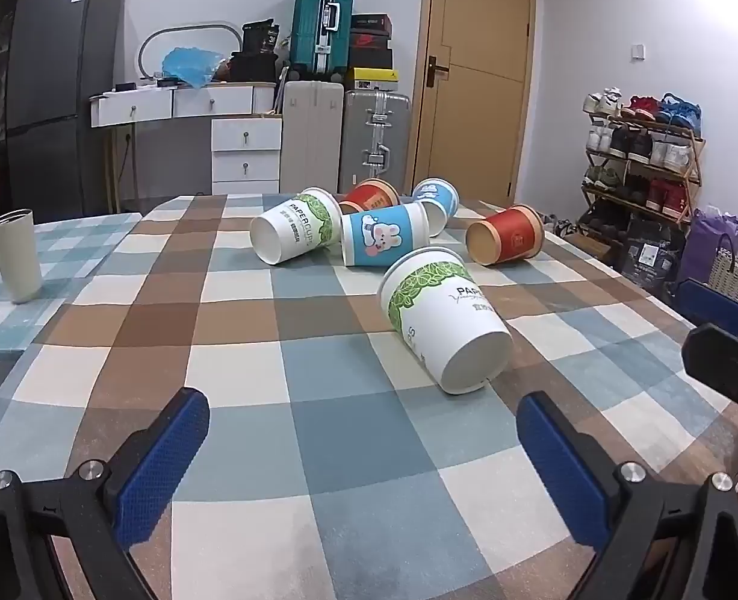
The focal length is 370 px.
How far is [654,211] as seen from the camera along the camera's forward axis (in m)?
1.36

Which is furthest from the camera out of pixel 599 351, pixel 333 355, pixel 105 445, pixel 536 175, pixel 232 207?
pixel 536 175

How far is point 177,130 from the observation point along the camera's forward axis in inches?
70.56

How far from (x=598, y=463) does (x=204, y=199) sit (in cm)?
68.2

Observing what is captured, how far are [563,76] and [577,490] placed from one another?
296.4 cm

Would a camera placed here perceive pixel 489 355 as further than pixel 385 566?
Yes

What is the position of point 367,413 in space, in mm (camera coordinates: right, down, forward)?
(-1, 66, 210)

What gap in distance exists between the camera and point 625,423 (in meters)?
0.20

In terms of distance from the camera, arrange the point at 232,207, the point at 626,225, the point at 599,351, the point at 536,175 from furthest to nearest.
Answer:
the point at 536,175
the point at 626,225
the point at 232,207
the point at 599,351

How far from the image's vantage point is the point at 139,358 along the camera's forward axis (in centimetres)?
22.3

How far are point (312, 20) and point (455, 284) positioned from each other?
73.41 inches

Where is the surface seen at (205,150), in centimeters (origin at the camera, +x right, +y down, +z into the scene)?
(-96.3, -87.1, 190.5)

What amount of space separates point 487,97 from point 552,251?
2370mm

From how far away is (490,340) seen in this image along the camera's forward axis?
20.7 cm

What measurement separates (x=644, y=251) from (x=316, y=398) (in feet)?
5.64

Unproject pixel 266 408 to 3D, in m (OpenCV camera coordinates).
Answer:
(-0.059, 0.063, 0.204)

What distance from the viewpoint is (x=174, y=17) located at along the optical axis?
1.48 meters

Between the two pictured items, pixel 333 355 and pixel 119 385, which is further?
pixel 333 355

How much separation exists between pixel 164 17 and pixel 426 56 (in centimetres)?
172.6

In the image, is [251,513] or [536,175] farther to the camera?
[536,175]

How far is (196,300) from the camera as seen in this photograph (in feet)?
0.98

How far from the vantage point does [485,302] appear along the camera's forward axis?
227 millimetres

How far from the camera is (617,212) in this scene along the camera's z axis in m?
1.70
